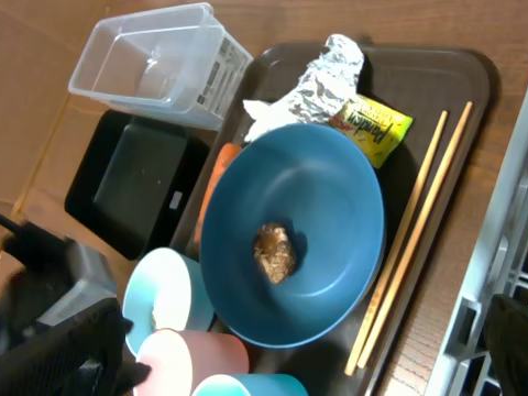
the brown food scrap near (274, 254) grip opening: 38 mm
the black tray near (426, 81) to the pink cup near (186, 355) dist: 326 mm
the brown food scrap near (274, 254) range from camera: 342 mm
